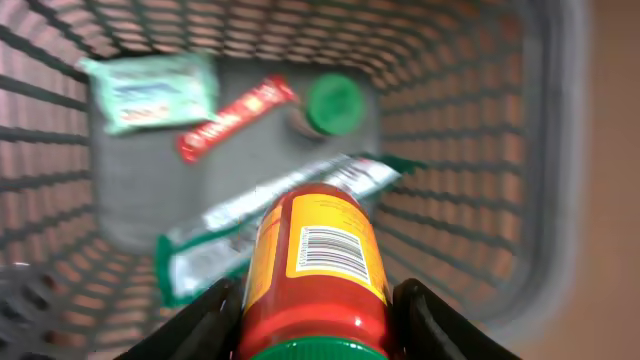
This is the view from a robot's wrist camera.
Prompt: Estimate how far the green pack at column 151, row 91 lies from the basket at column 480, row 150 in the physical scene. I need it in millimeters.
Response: ~336 mm

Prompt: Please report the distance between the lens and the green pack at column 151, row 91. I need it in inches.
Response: I'd estimate 13.2 in.

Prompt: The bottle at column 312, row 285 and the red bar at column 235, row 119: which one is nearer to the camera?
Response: It's the bottle.

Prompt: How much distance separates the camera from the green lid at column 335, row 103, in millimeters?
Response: Depth: 351 mm.

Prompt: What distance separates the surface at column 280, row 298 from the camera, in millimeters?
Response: About 79 mm from the camera.

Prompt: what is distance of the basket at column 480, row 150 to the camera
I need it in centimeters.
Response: It's 30.6 cm away.

